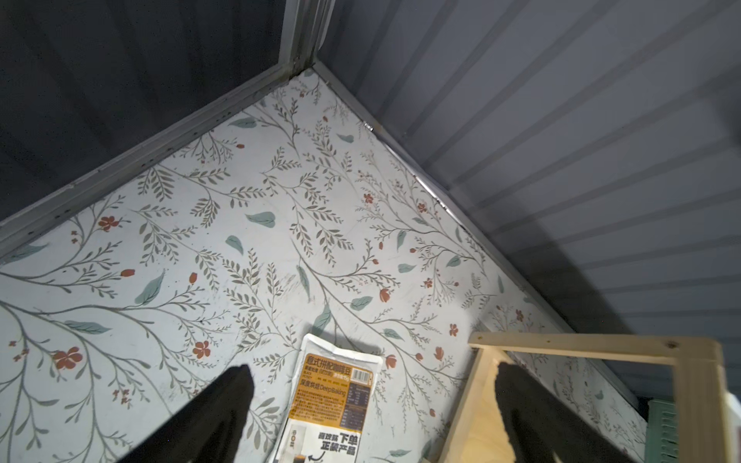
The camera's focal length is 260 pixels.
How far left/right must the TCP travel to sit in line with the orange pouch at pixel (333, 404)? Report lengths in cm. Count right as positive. -3.7
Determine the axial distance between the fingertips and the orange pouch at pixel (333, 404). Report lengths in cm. 9.8
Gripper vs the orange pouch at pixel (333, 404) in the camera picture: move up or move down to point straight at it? down
